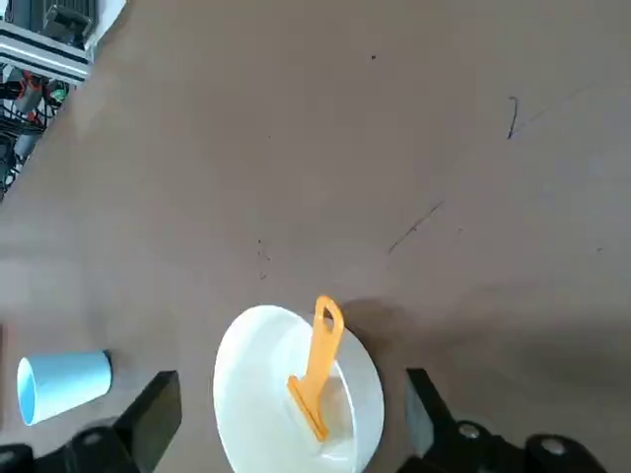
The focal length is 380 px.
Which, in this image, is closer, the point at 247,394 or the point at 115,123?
the point at 247,394

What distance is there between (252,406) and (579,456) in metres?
0.208

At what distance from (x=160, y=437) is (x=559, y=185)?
18.7cm

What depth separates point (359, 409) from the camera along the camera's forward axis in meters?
0.189

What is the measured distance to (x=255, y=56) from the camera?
1.039 ft

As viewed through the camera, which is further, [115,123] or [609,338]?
[115,123]

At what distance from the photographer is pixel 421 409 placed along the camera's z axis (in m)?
0.112

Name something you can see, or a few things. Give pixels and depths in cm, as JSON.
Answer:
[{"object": "brush", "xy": [317, 365], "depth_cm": 20.2}]

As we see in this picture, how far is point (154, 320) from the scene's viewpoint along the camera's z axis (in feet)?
1.358

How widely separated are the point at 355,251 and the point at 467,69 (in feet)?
0.393

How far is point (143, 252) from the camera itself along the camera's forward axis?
0.437 meters

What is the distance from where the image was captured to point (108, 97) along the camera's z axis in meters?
0.529

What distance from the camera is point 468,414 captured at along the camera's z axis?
0.191m

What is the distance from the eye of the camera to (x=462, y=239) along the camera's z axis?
0.648ft

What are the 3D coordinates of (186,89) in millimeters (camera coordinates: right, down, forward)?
(-133, -153, 389)

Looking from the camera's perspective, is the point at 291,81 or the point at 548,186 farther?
the point at 291,81

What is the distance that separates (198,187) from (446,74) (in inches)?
9.68

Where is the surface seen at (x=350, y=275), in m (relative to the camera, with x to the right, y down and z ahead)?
(0.021, 0.024, 0.244)
